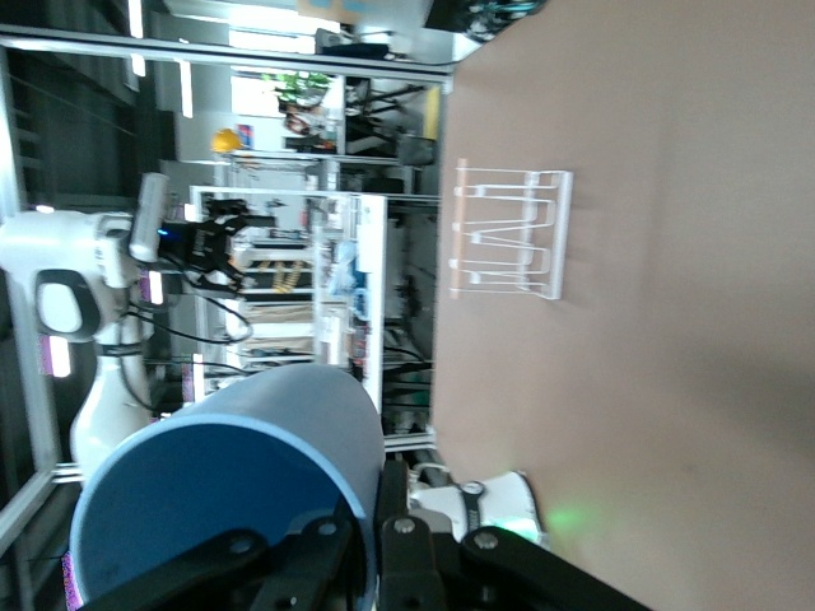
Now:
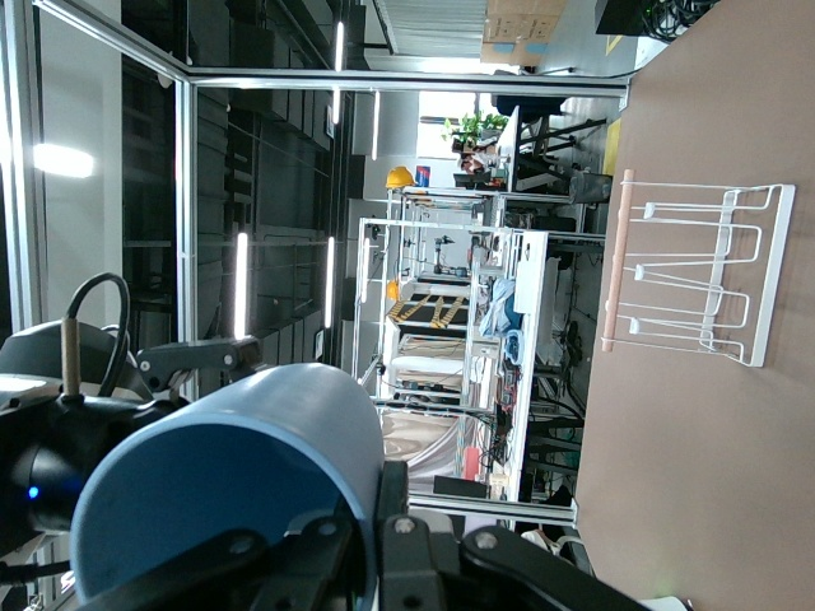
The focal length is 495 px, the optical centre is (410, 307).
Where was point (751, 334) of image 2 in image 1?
[551, 276]
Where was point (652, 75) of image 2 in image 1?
[469, 72]
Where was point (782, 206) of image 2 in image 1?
[565, 186]
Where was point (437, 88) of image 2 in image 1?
[282, 66]
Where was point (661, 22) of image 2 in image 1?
[474, 26]
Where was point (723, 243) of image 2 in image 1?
[529, 213]
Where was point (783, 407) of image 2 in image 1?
[572, 325]
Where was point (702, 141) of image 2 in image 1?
[511, 132]
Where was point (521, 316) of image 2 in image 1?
[365, 275]
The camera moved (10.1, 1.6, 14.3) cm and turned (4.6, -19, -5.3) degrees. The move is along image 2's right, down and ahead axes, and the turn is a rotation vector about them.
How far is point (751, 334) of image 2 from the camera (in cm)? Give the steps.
Same point in image 1: (551, 276)
Lens distortion: small
With the camera's turn undone = (551, 276) rotated by (-4.6, 19, 5.3) degrees = (756, 338)
Parallax in x = 756 - 751 = 5 px, too small to triangulate
Estimated depth ≈ 64.5 cm
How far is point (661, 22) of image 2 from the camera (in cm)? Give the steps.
Same point in image 1: (474, 26)
Lens distortion: small
With the camera's turn undone = (474, 26) rotated by (-4.6, 19, 5.3) degrees = (675, 64)
Parallax in y = 64 - 22 = 42 px
Pixels from centre = 64 - 307 = -243 px
Depth = (focal length · move down - pixels from centre · move ahead) / parallax = (495 · 1.6 - (-243) · 14.3) / 42 = (792 - (-3474.9)) / 42 = 4266.9 / 42 = 101.6 cm
